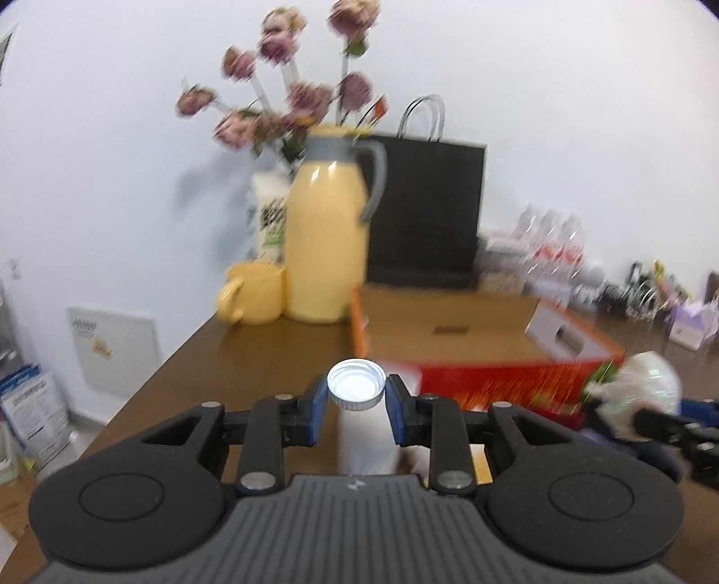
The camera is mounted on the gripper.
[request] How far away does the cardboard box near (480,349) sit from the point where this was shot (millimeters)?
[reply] 479 millimeters
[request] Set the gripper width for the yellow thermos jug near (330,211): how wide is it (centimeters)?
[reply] 13.0 centimeters
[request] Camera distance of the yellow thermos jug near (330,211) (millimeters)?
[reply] 486 millimeters
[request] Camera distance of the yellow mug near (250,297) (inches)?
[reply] 19.6 inches
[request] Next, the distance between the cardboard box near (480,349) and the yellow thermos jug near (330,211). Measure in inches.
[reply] 12.0 inches
